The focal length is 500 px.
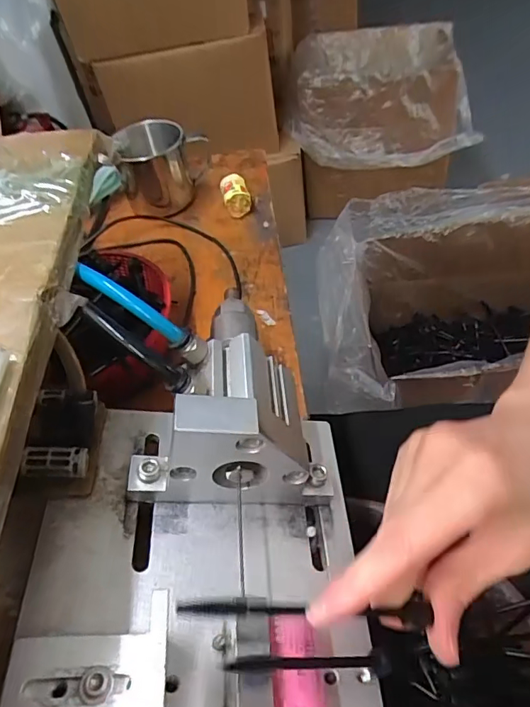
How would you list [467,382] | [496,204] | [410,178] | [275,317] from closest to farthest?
[275,317] < [467,382] < [496,204] < [410,178]

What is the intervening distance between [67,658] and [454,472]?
0.557 feet

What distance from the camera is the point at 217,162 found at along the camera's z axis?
561 millimetres

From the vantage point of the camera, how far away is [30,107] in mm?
1686

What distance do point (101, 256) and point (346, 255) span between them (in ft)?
1.702

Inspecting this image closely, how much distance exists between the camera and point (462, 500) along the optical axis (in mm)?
177

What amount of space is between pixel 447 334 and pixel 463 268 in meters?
0.137

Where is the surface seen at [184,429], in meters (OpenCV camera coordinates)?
(-0.034, 0.033, 0.213)

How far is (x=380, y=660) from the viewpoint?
221 mm

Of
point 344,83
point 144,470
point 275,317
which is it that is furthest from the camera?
point 344,83

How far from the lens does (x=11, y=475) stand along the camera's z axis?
7.01 inches

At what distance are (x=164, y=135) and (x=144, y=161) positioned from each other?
0.161 feet

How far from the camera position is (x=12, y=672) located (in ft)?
0.638

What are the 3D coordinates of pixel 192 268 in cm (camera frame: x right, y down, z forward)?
(-6.6, -7.7, 45.0)

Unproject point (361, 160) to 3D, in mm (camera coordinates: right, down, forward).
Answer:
(269, -536, 1381)

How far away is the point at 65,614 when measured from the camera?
8.46 inches

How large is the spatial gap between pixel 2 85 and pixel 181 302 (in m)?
1.635

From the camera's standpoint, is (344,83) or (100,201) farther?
(344,83)

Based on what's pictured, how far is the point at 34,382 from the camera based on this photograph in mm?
204

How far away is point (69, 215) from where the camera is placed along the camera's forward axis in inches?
10.38

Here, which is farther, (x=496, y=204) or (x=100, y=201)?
(x=496, y=204)

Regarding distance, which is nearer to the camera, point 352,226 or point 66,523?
point 66,523

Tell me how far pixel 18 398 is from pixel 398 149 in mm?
1429
